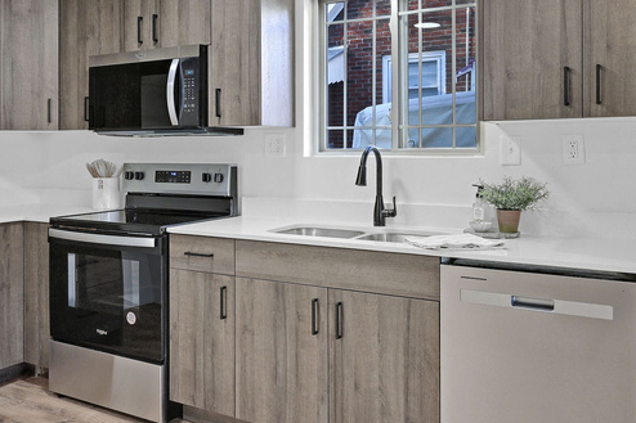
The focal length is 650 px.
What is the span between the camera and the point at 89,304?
10.3ft

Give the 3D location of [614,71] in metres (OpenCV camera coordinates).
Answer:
(1.01, -0.49, 2.33)

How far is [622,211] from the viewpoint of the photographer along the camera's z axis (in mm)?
2674

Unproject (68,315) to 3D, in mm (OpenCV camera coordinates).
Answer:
(-1247, 517, 3214)

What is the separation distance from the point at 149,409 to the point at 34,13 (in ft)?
7.65

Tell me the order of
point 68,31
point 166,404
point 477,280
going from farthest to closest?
point 68,31 > point 166,404 > point 477,280

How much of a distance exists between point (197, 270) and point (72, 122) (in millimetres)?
1383

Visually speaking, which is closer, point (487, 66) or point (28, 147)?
point (487, 66)

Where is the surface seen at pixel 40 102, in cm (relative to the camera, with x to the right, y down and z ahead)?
(-164, -64, 368)

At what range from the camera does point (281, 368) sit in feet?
8.91

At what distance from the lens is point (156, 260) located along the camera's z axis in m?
2.92

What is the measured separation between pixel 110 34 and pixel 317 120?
123 centimetres

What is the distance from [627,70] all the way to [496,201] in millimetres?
678

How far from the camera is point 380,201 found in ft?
9.69

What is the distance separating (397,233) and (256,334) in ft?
2.42

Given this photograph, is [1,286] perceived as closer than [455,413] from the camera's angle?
No

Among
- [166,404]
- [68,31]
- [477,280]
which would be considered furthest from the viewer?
[68,31]

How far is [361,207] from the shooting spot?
317 centimetres

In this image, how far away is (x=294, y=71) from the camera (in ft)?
10.8

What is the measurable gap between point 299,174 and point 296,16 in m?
0.81

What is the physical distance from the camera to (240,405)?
2820mm

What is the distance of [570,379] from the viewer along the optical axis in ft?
7.18

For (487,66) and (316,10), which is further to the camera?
(316,10)
